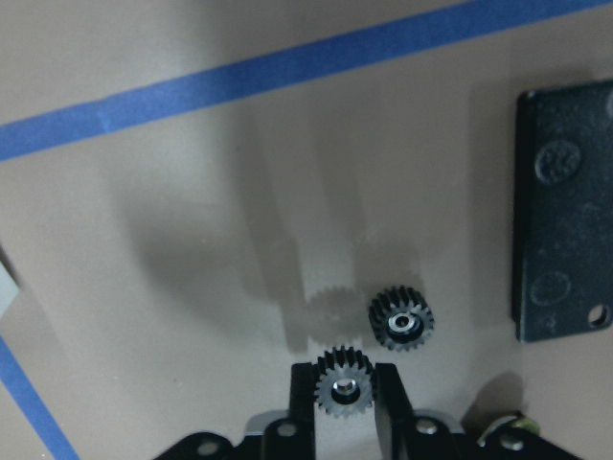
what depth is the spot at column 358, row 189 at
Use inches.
about 5.7 inches

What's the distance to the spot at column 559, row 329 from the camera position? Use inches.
about 6.3 inches

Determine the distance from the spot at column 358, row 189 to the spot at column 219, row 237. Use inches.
about 1.9 inches

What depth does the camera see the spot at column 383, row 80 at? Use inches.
about 5.3 inches

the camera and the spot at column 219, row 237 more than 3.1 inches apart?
yes

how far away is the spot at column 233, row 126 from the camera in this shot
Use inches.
about 5.3 inches

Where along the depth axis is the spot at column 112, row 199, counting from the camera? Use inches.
about 5.6 inches

